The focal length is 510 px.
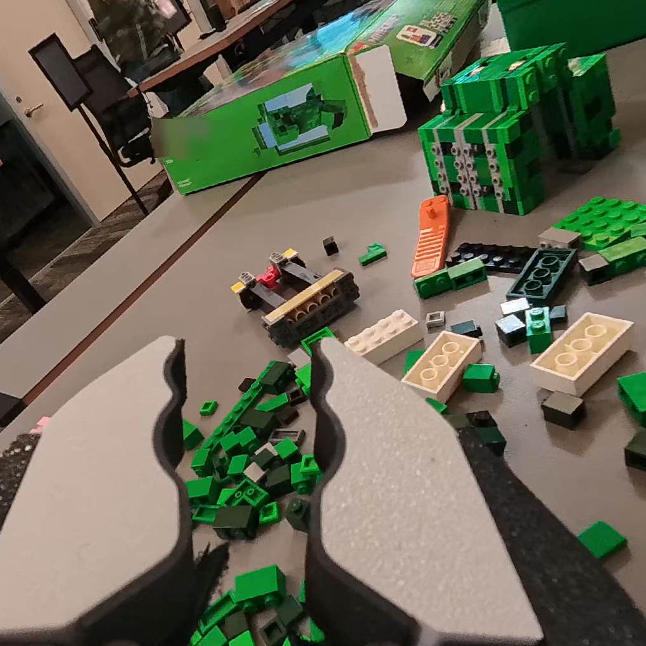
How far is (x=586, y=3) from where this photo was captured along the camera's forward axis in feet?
1.369

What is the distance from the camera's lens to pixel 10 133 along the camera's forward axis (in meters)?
3.560

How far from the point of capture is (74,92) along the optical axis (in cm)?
265.5

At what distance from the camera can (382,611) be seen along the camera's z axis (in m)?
0.064

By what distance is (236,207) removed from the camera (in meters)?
0.517

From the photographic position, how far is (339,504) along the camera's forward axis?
7.8 cm

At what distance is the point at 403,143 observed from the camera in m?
0.460

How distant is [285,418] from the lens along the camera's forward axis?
0.759 ft
